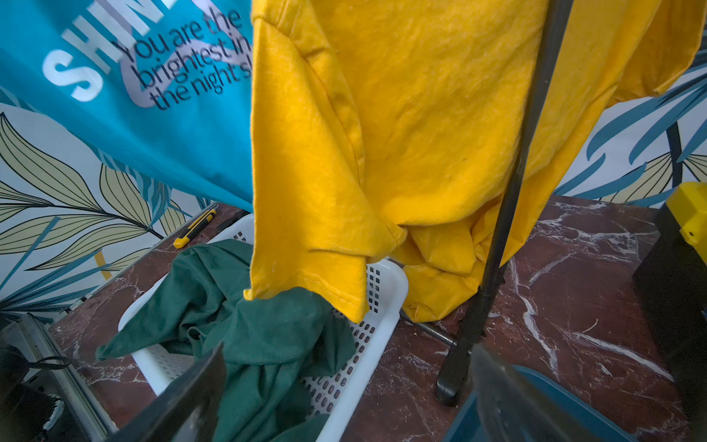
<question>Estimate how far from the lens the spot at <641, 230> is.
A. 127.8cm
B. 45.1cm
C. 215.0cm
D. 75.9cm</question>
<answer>B. 45.1cm</answer>
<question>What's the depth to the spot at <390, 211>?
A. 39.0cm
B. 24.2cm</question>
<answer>B. 24.2cm</answer>
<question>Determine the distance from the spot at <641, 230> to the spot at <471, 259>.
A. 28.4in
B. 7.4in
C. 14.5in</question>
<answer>C. 14.5in</answer>
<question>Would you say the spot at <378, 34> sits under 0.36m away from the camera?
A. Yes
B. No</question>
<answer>A. Yes</answer>
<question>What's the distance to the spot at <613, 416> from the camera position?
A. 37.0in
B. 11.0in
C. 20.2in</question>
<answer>B. 11.0in</answer>
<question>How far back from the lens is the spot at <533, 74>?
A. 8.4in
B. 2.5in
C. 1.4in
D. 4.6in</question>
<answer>A. 8.4in</answer>
